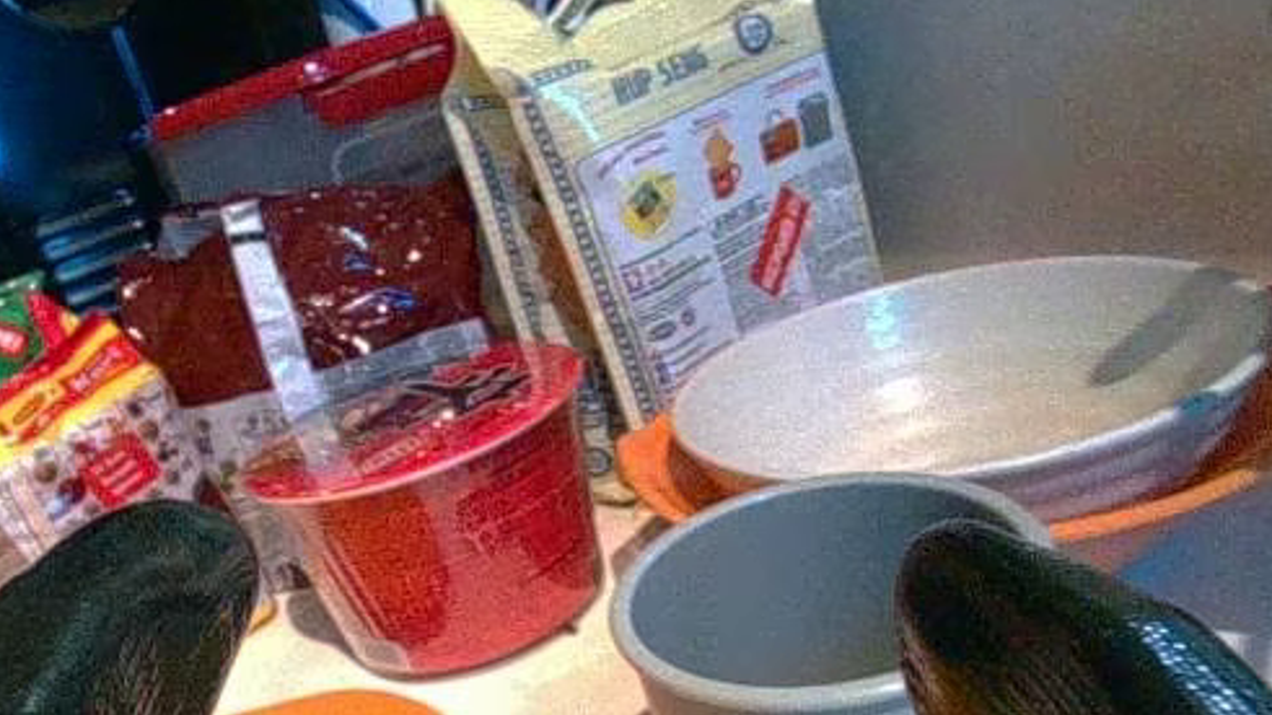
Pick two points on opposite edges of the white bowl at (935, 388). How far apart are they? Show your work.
Physical size ≈ 15.4 cm
Edge pixels: (682, 388), (1244, 388)
Size in the image = 1244 - 682 = 562 px
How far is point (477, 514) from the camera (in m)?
0.341
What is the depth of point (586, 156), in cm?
37.3
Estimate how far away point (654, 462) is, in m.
0.336
